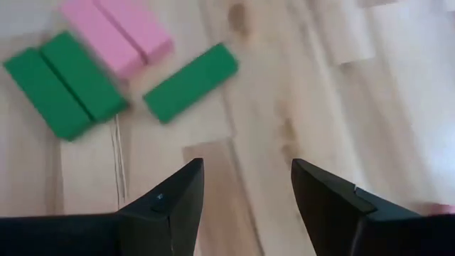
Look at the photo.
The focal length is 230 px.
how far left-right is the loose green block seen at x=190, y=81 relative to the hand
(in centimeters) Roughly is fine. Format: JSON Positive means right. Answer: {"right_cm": -4}
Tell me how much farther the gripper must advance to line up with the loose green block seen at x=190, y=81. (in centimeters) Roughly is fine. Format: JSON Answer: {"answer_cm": 8}
